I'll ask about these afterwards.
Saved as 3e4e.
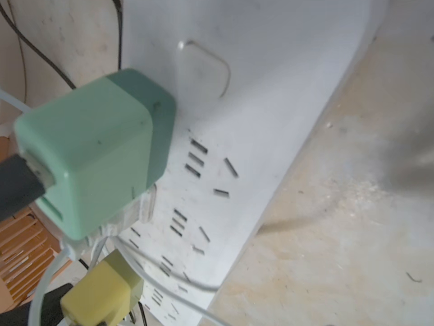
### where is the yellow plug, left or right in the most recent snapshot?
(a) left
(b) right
a

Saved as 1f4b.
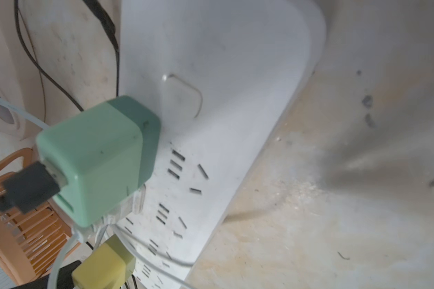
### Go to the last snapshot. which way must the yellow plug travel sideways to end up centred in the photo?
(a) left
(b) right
b

